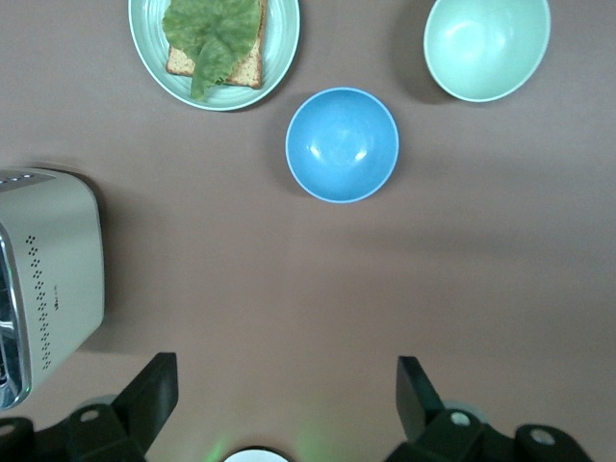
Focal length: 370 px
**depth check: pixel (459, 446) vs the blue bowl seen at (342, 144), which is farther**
The blue bowl seen at (342, 144).

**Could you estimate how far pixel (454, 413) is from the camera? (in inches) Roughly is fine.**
4 in.

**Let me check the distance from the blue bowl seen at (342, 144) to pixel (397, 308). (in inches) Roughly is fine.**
10 in.

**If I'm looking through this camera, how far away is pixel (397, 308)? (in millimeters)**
570 mm.

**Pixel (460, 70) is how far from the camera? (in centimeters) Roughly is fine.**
45 cm.

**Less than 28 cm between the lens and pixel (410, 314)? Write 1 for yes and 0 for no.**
0

